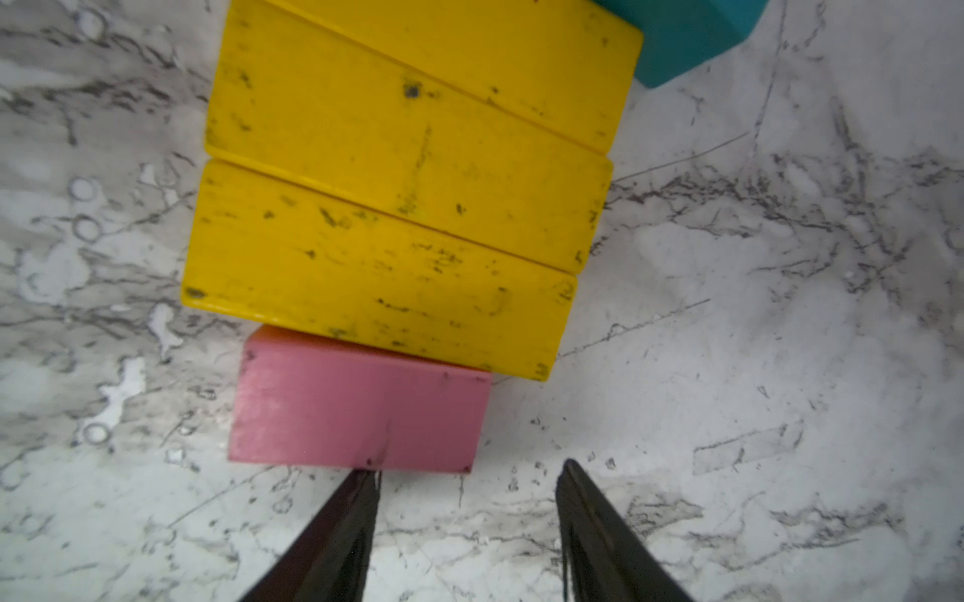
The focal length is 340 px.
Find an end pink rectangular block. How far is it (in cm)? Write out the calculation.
Pixel: (343, 404)
Edges: (237, 390), (480, 431)
Size in pixels = √((480 - 237)² + (431 - 390)²) = 246 px
Real size ≈ 5.9 cm
Depth = focal length × real size / size in pixels = 340 × 5.9 / 246 = 8.2 cm
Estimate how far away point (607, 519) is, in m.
0.07
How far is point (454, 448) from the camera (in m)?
0.09
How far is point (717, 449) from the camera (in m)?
0.14
